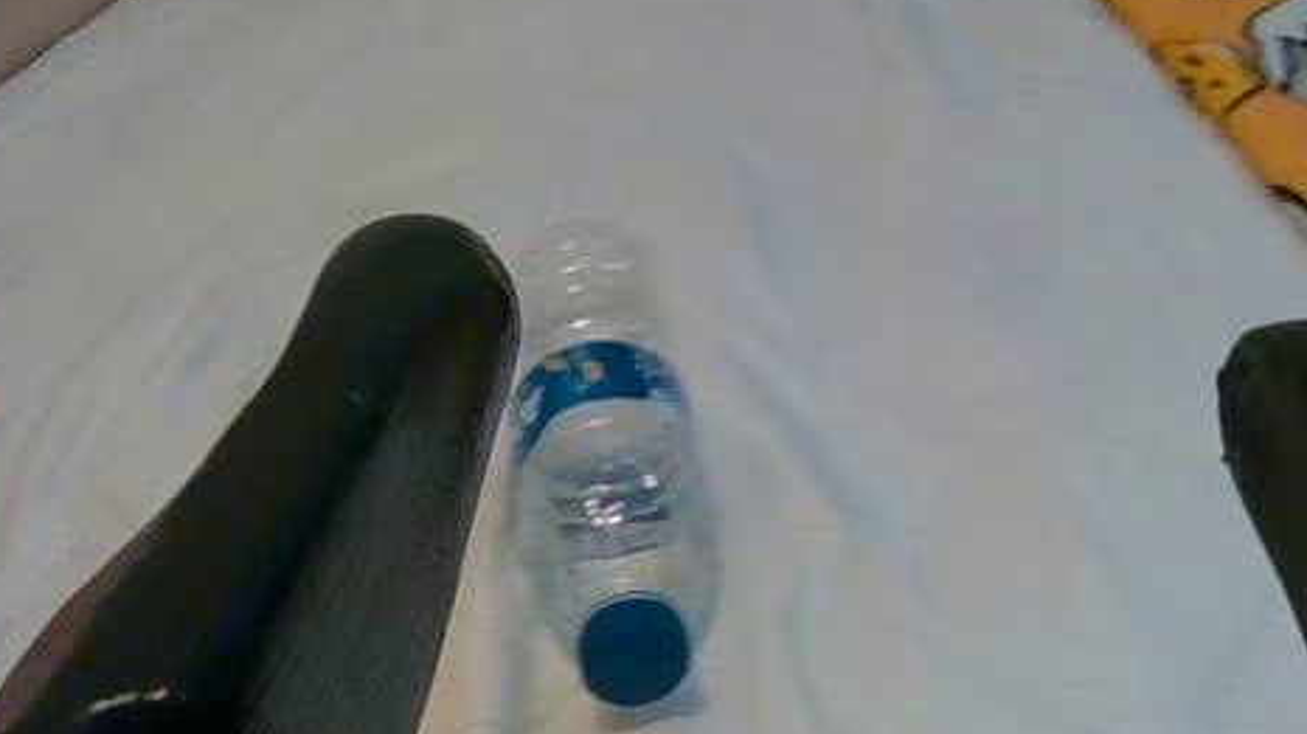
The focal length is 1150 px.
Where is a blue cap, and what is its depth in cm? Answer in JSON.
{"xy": [636, 636], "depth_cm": 31.1}
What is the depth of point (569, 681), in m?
0.33
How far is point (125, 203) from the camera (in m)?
0.62
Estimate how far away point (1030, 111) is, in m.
0.65
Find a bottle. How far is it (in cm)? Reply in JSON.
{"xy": [611, 496], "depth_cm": 34.4}
